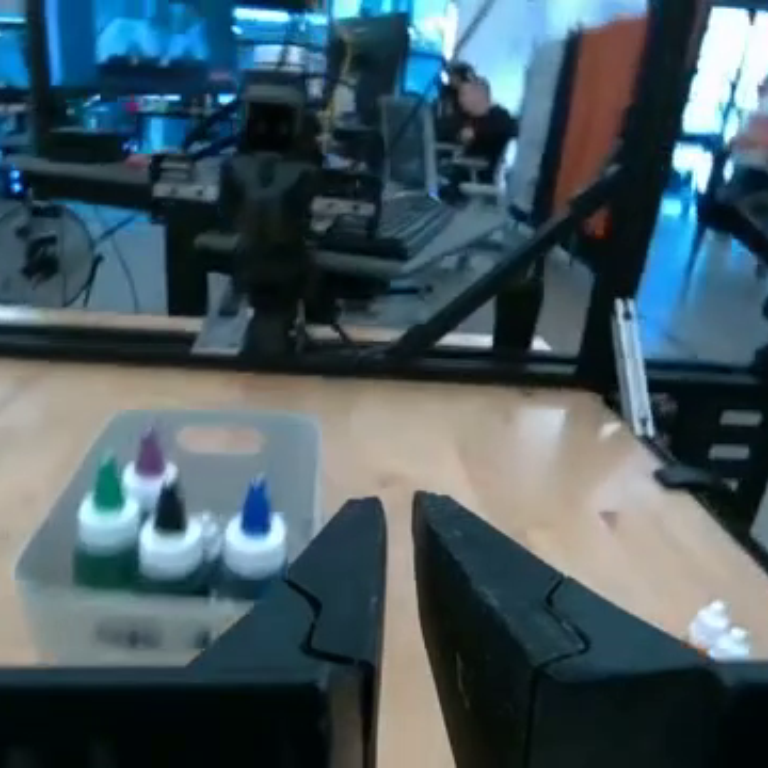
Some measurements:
Taking error as where the robot ended minus where it should be, in image x increasing rightward: if it should be at the green-tipped bottle seen at [112, 515] but ended at the blue-tipped bottle seen at [259, 534], is the error negative or positive? Return JSON. -> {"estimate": "positive"}
Scanning the image right to left, which of the green-tipped bottle seen at [112, 515] or the blue-tipped bottle seen at [259, 534] would the arm reach last? Return JSON. -> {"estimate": "the green-tipped bottle"}
For the small pale-grey rectangular plastic bin seen at [97, 628] to come early in a sideways sweep across the picture, which side should the sweep start on, right or left? Return JSON. -> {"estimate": "left"}
